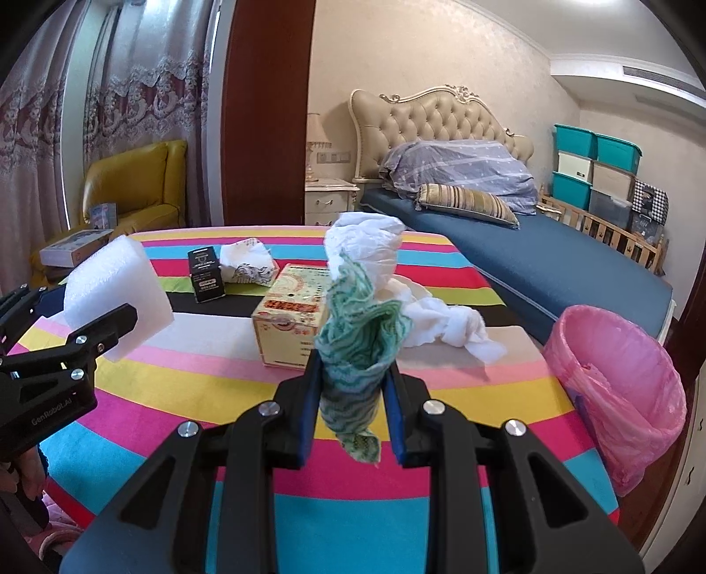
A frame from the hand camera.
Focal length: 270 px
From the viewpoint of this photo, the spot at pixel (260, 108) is sixty-six centimetres away.
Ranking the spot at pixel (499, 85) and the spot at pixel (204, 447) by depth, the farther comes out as the spot at pixel (499, 85).
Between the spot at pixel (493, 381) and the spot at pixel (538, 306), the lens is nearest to the spot at pixel (493, 381).
